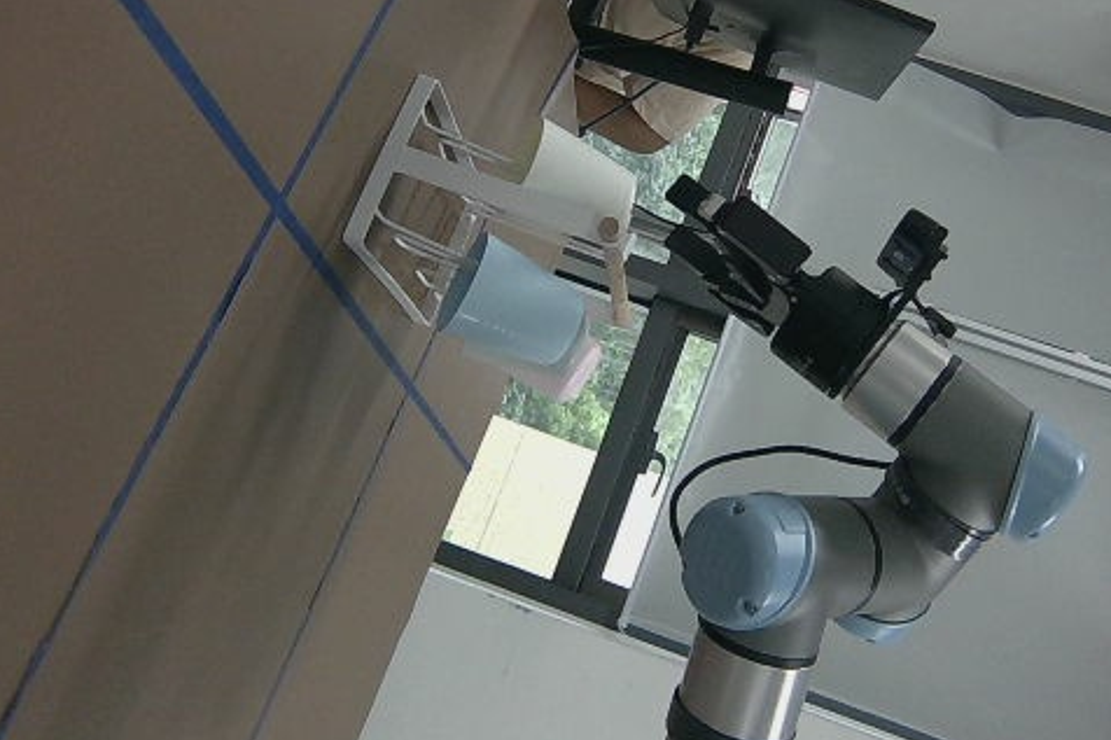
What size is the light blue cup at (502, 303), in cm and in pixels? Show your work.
Physical size ≈ 9.7 cm
Edges: (454, 275), (575, 345)
Apparent size = sqrt((575 - 454)^2 + (345 - 275)^2) = 140 px
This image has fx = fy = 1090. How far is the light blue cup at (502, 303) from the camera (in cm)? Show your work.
Distance = focal length * physical size / apparent size = 1090 * 9.7 / 140 = 75.5 cm
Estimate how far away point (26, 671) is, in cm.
48.9
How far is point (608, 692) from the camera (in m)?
2.304
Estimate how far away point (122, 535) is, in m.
0.538
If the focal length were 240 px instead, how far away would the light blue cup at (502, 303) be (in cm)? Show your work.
Distance = focal length * physical size / apparent size = 240 * 9.7 / 140 = 16.6 cm
